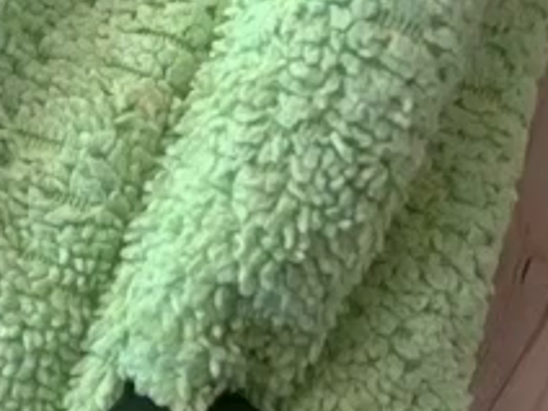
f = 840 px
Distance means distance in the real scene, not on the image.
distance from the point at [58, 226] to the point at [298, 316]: 37 mm
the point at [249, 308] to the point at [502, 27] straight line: 60 mm
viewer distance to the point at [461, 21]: 118 mm
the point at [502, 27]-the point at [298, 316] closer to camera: the point at [298, 316]
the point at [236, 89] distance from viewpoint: 114 mm
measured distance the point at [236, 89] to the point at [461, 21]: 30 mm
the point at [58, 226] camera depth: 116 mm
